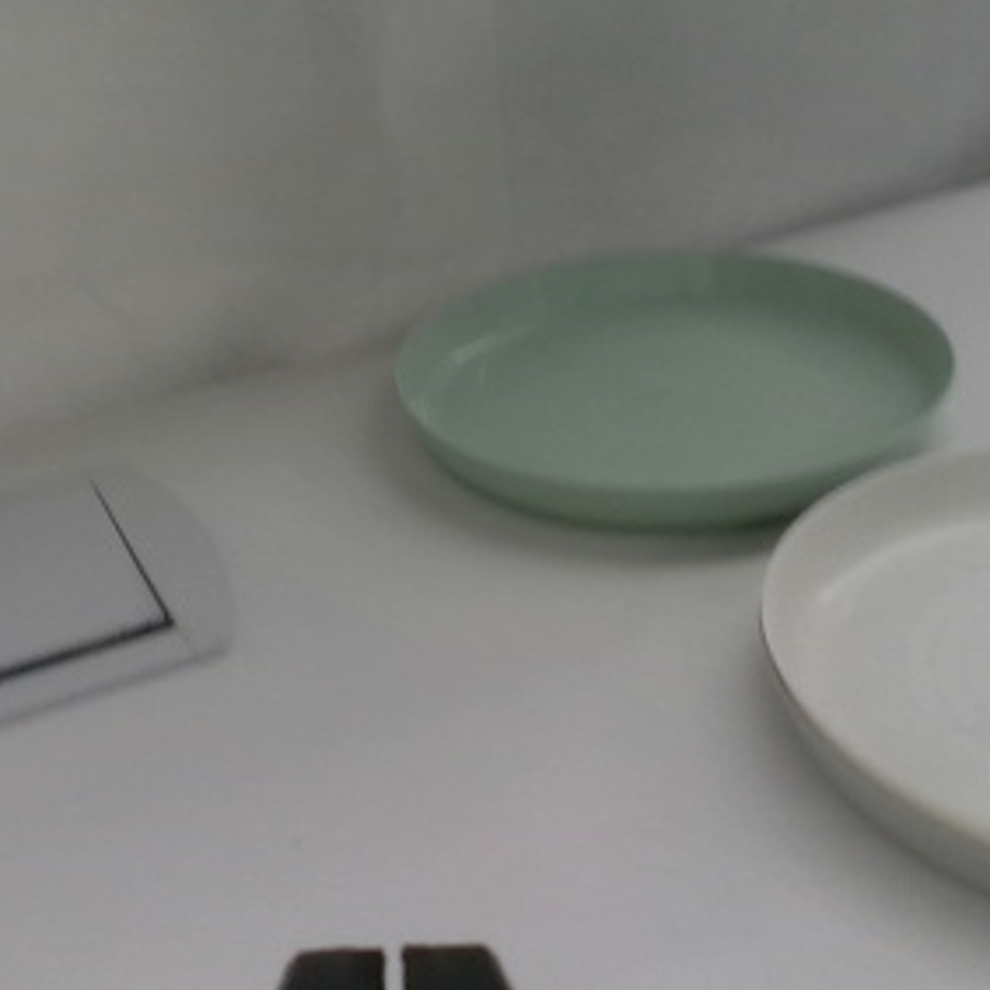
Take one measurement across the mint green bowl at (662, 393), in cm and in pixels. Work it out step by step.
Physical size ≈ 17.4 cm
Edges: (400, 390), (946, 390)
Size in pixels = 946 - 400 = 546 px
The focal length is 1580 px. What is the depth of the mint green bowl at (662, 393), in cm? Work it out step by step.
Depth = focal length × physical size / size in pixels = 1580 × 17.4 / 546 = 50.4 cm
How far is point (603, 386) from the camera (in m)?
0.53
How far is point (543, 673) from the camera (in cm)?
40.6
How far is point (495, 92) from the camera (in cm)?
57.0
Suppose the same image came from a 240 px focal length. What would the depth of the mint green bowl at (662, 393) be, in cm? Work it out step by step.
Depth = focal length × physical size / size in pixels = 240 × 17.4 / 546 = 7.6 cm
